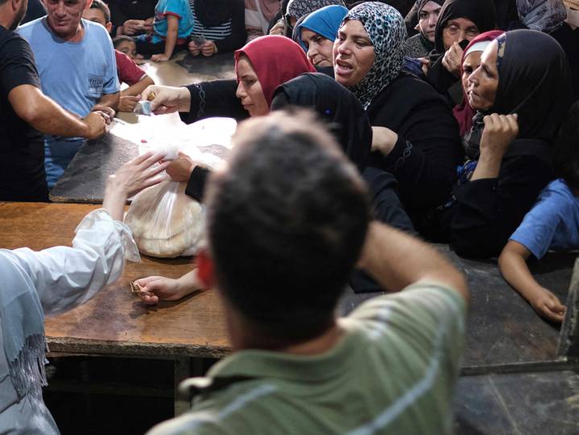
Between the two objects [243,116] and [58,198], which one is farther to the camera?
[243,116]

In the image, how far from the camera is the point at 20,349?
164cm

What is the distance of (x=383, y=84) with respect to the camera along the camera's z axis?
3148 mm

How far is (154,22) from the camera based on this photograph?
5.57m

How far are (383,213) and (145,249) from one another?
0.81m

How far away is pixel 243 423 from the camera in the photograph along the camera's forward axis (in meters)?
0.86

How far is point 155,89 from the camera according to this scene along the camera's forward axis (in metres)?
3.67

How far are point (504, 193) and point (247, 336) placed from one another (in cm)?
178

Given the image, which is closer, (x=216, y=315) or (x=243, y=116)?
(x=216, y=315)

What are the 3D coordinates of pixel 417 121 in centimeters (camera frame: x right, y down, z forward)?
(49, -38, 291)

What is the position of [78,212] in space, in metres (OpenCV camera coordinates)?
(-0.83, -0.02, 2.78)

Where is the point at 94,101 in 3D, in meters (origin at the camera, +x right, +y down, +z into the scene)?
(-1.01, -0.60, 3.60)

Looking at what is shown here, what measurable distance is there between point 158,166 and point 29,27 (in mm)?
1754

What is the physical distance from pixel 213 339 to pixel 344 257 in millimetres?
1284

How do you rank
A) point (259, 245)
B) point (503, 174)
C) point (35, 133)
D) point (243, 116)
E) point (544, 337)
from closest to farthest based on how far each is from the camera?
point (259, 245) → point (544, 337) → point (503, 174) → point (35, 133) → point (243, 116)

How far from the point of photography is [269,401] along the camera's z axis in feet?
2.87

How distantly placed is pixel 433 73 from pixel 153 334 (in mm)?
2497

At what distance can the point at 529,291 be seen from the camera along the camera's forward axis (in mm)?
2225

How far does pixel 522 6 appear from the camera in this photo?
199 inches

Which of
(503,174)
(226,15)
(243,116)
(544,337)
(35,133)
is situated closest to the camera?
(544,337)

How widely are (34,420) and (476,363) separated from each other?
113 cm

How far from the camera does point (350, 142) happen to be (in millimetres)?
2443
